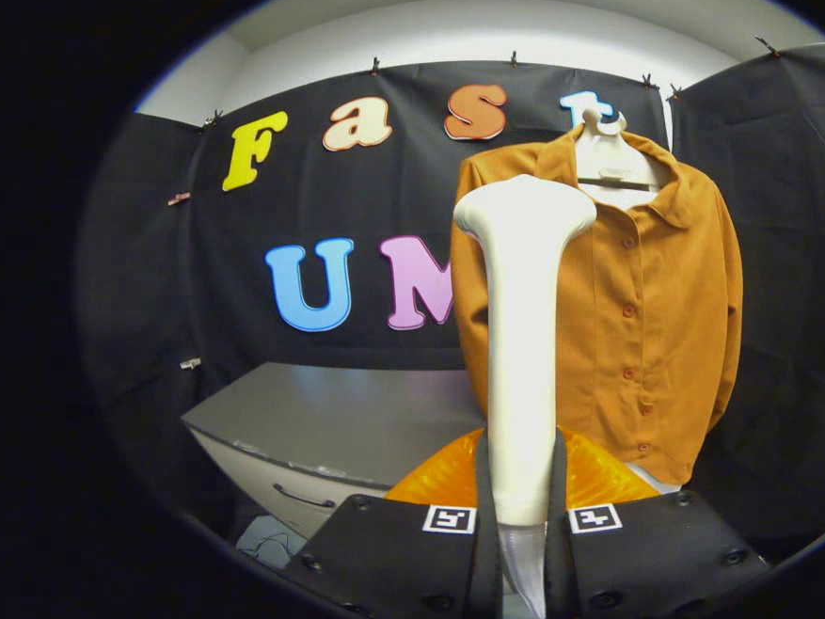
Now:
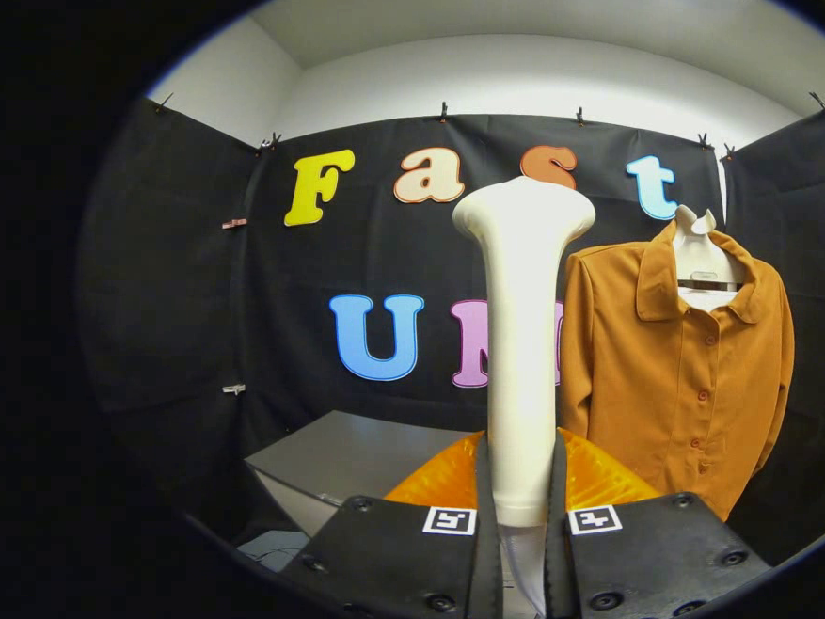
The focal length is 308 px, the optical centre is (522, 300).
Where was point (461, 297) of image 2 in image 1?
[389, 234]
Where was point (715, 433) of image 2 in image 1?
[652, 361]
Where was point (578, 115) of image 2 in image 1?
[511, 58]
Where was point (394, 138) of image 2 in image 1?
[325, 95]
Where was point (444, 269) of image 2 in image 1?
[370, 208]
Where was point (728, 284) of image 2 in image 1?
[649, 186]
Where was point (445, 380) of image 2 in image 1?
[380, 324]
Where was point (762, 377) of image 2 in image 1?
[703, 295]
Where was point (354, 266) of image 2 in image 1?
[286, 218]
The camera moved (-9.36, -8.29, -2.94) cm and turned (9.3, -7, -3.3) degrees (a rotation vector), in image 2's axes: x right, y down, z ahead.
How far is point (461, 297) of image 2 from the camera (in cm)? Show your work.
Match in image 1: (389, 234)
Lens distortion: too large to triangulate
Depth ≈ 94.5 cm
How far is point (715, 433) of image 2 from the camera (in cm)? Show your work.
Match in image 1: (652, 361)
Lens distortion: too large to triangulate
Depth ≈ 37.8 cm
